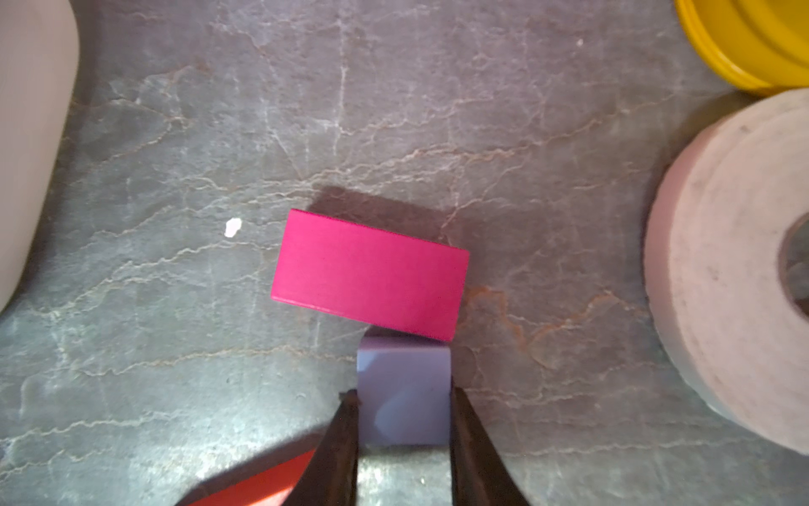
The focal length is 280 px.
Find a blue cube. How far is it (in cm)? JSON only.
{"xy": [403, 367], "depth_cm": 9.1}
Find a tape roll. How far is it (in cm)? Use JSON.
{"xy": [721, 262], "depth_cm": 10.0}
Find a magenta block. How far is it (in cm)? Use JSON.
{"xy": [369, 273], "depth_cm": 9.2}
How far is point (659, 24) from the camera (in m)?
0.113
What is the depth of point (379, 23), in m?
0.110
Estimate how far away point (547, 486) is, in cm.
10.5
